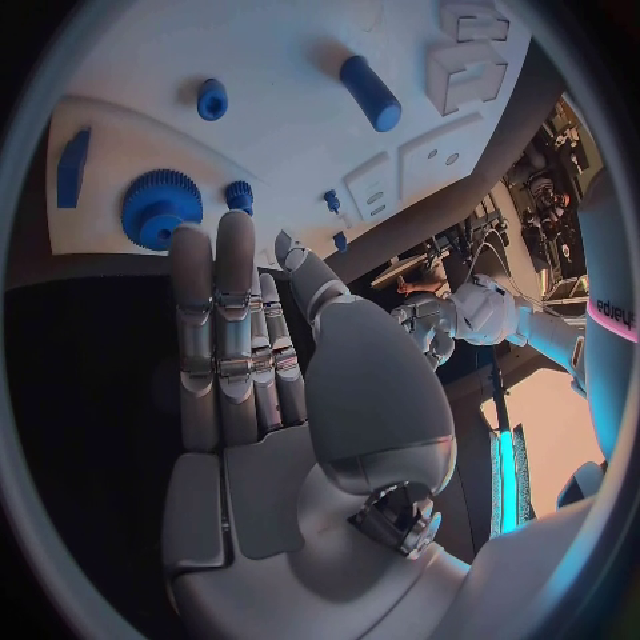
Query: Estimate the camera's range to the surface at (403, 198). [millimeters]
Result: 233 mm
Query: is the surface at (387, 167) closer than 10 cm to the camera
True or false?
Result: false
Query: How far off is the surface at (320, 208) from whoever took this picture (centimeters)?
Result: 20.2 cm
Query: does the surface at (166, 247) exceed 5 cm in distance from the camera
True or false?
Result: true
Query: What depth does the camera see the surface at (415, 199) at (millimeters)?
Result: 251 mm
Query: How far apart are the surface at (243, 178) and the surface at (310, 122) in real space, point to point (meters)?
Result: 0.060 m
